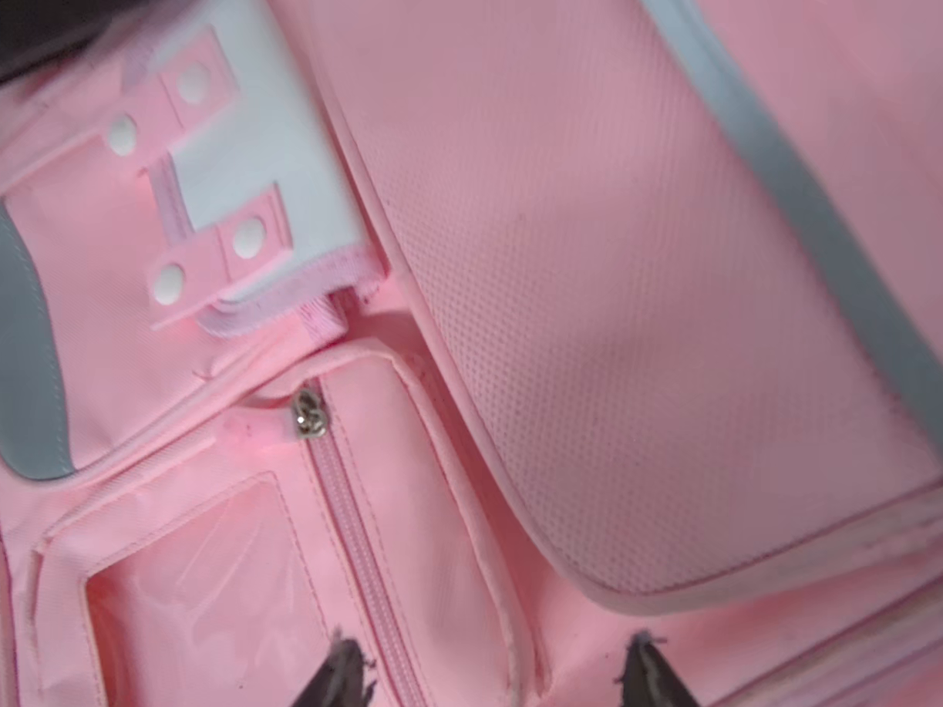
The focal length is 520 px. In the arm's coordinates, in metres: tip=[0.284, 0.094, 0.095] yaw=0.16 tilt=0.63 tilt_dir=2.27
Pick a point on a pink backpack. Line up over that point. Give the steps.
Pink backpack: pixel (560, 274)
Spot straight below the gripper: (555, 579)
Offset right in the image ≈ 0.005 m
Offset up in the image ≈ 0.074 m
Image right, in the arm's axes = (cos(yaw), sin(yaw)) = (cos(0.16), sin(0.16)) = (0.987, 0.159)
Image up, in the arm's axes = (-sin(yaw), cos(yaw)) = (-0.159, 0.987)
Move = offset right × image right + offset up × image up = 0.005 × (0.987, 0.159) + 0.074 × (-0.159, 0.987) = (-0.007, 0.074) m
Goal = tip + move = (0.284, 0.094) + (-0.007, 0.074) = (0.277, 0.168) m
Distance to move = √((-0.007)² + 0.074²) = 0.074 m
Lined up before the move (within 0.02 m)? 0.074 ≥ 0.02, so no
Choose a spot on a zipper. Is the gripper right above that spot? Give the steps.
Zipper: pixel (308, 405)
Spot straight below the gripper: (555, 579)
Offset right in the image ≈ -0.070 m
Offset up in the image ≈ 0.043 m
Image right, in the arm's axes = (cos(yaw), sin(yaw)) = (cos(0.16), sin(0.16)) = (0.987, 0.159)
Image up, in the arm's axes = (-sin(yaw), cos(yaw)) = (-0.159, 0.987)
Move = offset right × image right + offset up × image up = -0.070 × (0.987, 0.159) + 0.043 × (-0.159, 0.987) = (-0.076, 0.031) m
Goal = tip + move = (0.284, 0.094) + (-0.076, 0.031) = (0.208, 0.125) m
Distance to move = √((-0.076)² + 0.031²) = 0.082 m
Lined up (within 0.02 m)? 0.082 ≥ 0.02, so no
